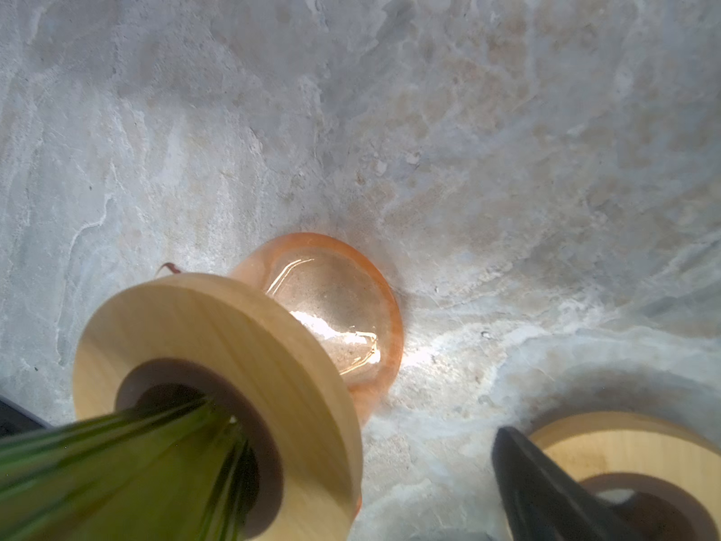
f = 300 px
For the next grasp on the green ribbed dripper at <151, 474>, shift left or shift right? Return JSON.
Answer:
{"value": "left"}
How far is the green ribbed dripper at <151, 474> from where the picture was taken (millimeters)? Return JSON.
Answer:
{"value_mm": 64}
